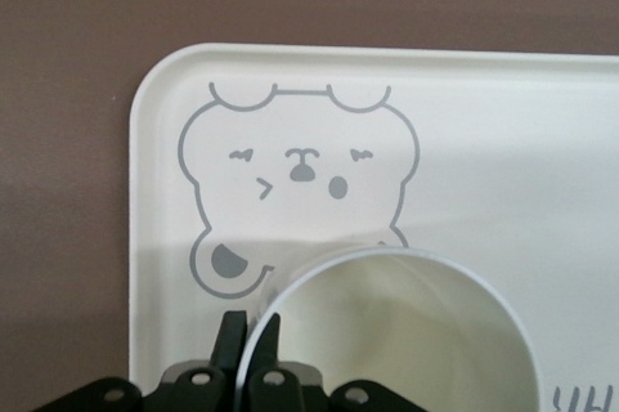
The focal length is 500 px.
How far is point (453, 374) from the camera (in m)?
0.174
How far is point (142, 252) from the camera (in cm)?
20.2
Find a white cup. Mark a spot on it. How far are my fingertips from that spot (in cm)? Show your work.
Where the fingertips would meet: pixel (249, 359), depth: about 16.4 cm
White cup: pixel (400, 318), depth: about 19.6 cm
Ahead = object depth - fingertip depth = 19.6 - 16.4 = 3.2 cm
Right of the fingertips: about 5.8 cm
Down from the fingertips: about -0.4 cm
Distance = sqrt(ahead^2 + right^2 + down^2) = sqrt(3.2^2 + 5.8^2 + (-0.4)^2) = 6.6 cm
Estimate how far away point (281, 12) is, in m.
0.217
